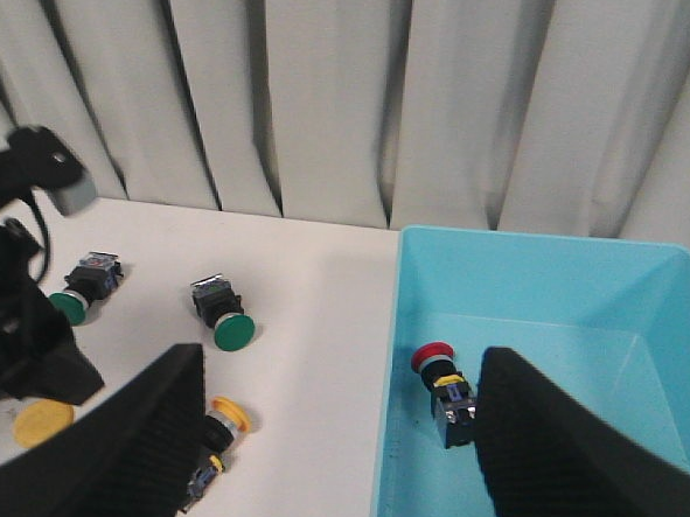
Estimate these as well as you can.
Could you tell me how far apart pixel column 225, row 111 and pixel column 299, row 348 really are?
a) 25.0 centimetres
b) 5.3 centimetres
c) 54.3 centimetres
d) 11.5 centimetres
a)
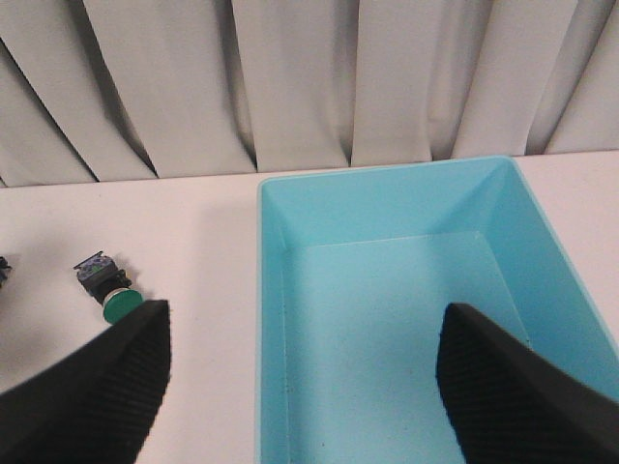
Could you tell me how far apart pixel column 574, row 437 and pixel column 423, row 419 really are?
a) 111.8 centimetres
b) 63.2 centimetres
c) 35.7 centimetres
c)
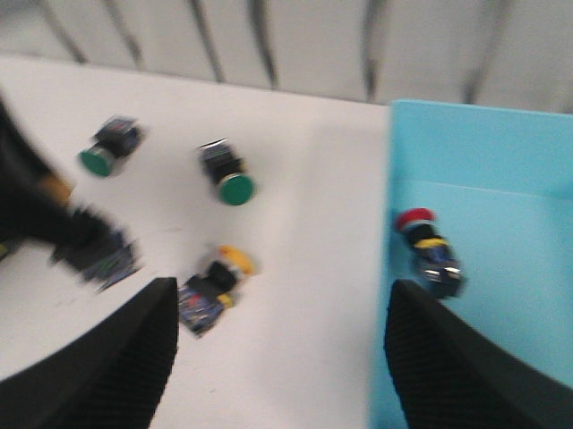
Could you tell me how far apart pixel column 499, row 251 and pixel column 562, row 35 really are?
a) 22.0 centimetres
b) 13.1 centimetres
a)
